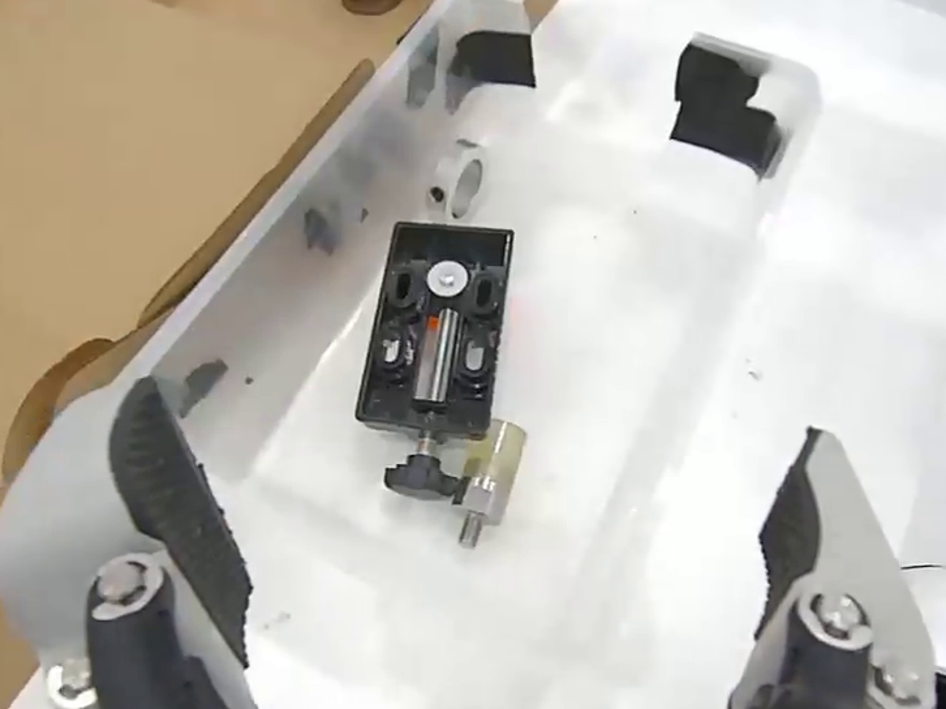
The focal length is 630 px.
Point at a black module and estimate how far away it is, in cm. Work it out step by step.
Position in the image: (431, 364)
Opposite edges: (375, 321), (499, 337)
Apparent size = √((499 − 375)² + (337 − 321)²) = 125 px
Physical size ≈ 6.1 cm
Depth = focal length × physical size ÷ apparent size = 630 × 6.1 ÷ 125 = 30.7 cm
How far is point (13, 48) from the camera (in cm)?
37.7
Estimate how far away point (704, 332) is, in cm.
34.0
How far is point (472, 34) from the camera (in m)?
0.35
